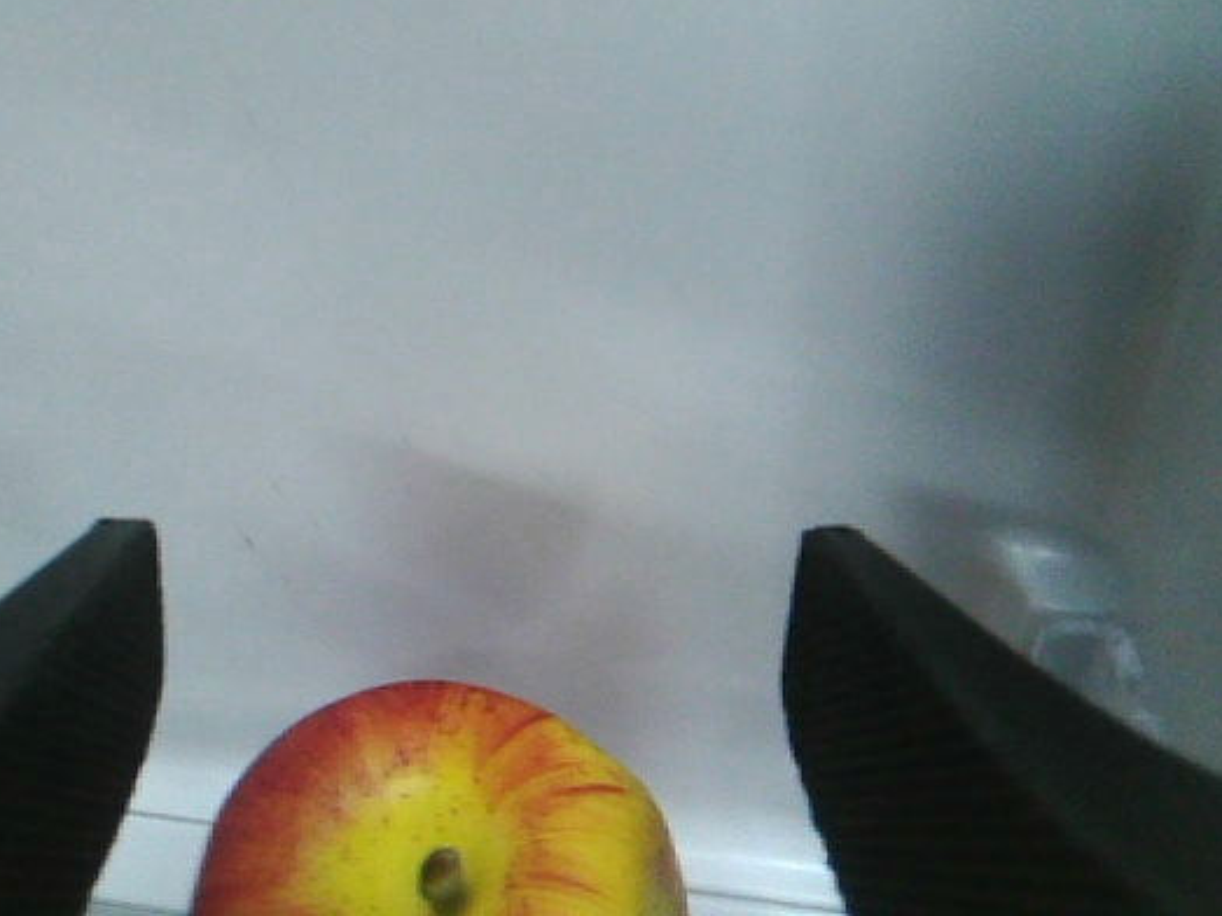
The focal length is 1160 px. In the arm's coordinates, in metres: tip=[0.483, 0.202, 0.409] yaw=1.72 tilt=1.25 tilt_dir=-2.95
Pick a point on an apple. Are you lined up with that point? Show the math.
Apple: pixel (438, 823)
Spot straight below the gripper: (536, 883)
Offset right in the image ~ -0.014 m
Offset up in the image ~ 0.009 m
Image right, in the arm's axes = (cos(yaw), sin(yaw)) = (cos(1.72), sin(1.72)) = (-0.149, 0.989)
Image up, in the arm's axes = (-sin(yaw), cos(yaw)) = (-0.989, -0.149)
Move = offset right * image right + offset up * image up = -0.014 * (-0.149, 0.989) + 0.009 * (-0.989, -0.149) = (-0.007, -0.015) m
Target = tip + move = (0.483, 0.202) + (-0.007, -0.015) = (0.476, 0.187) m
Distance to move = sqrt((-0.007)**2 + (-0.015)**2) = 0.017 m
Lined up (within 0.02 m)? 0.017 < 0.02, so yes
